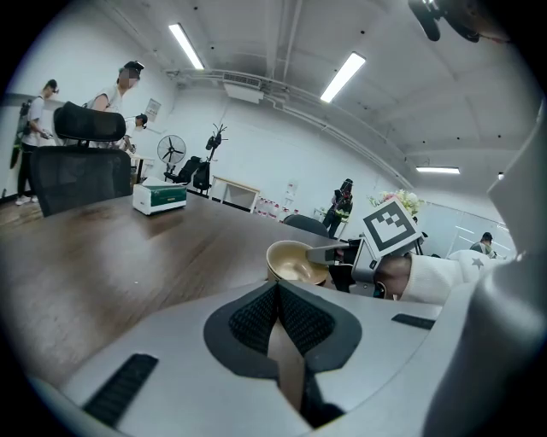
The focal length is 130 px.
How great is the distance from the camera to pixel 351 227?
3638mm

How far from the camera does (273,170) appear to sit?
124.02 inches

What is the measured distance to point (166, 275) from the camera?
157mm

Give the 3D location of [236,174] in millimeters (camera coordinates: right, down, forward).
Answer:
(-947, -1095, 3122)

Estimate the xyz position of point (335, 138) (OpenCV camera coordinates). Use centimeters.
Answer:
(169.6, -217.5, 303.7)

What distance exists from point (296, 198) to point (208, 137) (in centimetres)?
280.4

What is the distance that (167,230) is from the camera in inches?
10.07

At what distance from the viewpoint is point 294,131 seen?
9.683ft

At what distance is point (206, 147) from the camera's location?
6.935 ft

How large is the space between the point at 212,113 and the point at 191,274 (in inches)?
160.60

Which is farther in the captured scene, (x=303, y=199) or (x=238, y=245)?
(x=303, y=199)

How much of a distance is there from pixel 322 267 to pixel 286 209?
8.674 feet

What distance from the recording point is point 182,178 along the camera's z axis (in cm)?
263.7

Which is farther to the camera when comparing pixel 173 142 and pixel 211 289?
pixel 173 142

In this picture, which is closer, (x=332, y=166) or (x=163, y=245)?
(x=163, y=245)

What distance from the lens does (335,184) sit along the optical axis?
10.910ft

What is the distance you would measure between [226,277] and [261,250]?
14.1cm

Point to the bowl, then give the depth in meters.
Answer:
(294, 259), 0.257 meters
